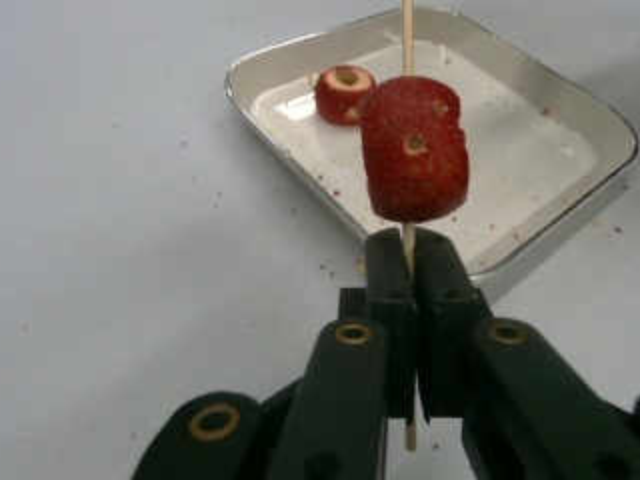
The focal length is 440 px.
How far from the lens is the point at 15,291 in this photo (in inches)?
5.97

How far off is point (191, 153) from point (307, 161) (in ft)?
0.165

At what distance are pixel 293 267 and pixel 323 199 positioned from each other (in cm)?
2.7

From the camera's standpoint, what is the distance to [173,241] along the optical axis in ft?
0.542

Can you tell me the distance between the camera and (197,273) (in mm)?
157

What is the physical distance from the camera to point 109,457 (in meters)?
0.122

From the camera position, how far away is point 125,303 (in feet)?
0.492

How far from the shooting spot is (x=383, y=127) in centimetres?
7.6

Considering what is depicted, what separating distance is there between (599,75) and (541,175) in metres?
0.117

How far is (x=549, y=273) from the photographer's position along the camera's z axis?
16.2 cm

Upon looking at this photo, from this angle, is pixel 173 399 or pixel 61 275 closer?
pixel 173 399

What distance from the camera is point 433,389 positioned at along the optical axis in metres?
0.073

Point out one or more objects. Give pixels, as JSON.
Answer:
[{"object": "thin wooden skewer", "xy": [407, 31]}]

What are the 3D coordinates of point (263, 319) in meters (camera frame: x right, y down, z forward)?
(-0.019, 0.026, 0.147)

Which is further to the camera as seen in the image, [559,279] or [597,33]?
[597,33]

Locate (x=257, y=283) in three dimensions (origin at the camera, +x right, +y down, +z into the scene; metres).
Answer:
(-0.022, 0.015, 0.155)

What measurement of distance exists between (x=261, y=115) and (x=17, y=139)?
0.335 ft

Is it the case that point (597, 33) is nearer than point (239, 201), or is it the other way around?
point (239, 201)
